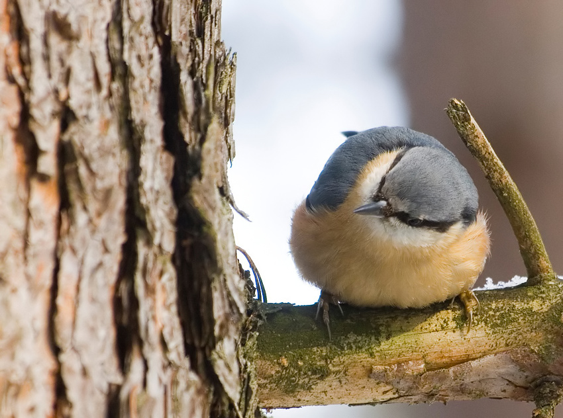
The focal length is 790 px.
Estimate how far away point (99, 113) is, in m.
0.20
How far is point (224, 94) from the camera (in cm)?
22.3
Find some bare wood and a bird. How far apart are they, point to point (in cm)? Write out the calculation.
Bare wood: at (504, 194), depth ≈ 27.1 cm
Bird: at (391, 225), depth ≈ 28.4 cm
Offset in the image plane ≈ 3.9 cm
Depth offset = 28.4 − 27.1 = 1.3 cm
Total distance = √(offset in the image plane² + depth offset²) = √(3.9² + 1.3²) = 4.1 cm
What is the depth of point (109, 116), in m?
0.20
